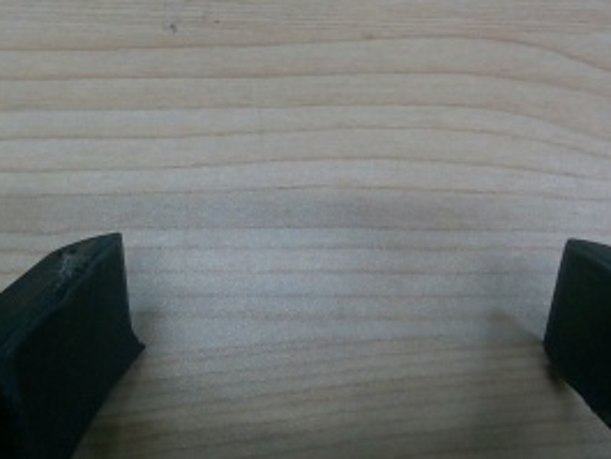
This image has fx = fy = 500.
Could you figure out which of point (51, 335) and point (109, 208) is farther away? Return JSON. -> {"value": "point (109, 208)"}
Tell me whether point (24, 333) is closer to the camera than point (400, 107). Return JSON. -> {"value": true}
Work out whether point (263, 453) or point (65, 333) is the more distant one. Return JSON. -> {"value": "point (263, 453)"}
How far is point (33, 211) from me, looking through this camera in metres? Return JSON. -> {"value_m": 0.112}
